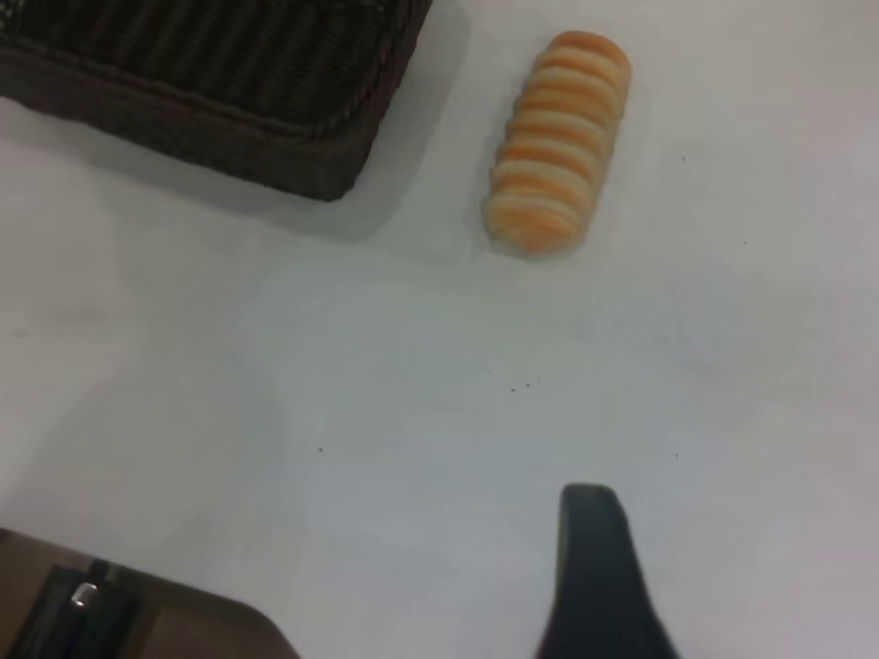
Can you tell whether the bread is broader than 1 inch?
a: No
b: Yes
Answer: b
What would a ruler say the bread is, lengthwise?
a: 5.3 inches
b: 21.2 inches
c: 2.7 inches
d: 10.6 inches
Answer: a
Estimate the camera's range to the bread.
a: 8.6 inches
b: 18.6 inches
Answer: b
